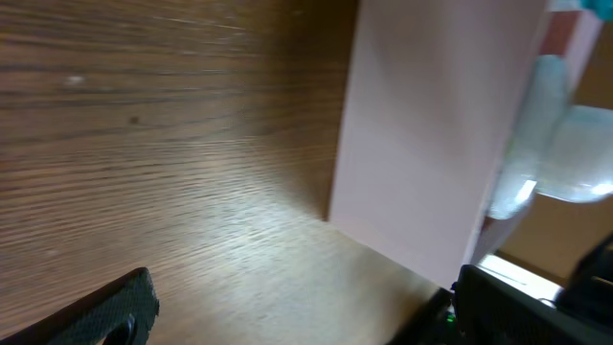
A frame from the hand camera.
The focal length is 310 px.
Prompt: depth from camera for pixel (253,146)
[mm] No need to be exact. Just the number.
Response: 157

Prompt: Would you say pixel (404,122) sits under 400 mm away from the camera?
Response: yes

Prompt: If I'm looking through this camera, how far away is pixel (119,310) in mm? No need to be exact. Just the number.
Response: 77

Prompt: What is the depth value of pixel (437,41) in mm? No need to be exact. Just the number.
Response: 151

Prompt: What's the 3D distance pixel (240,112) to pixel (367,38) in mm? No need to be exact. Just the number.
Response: 88

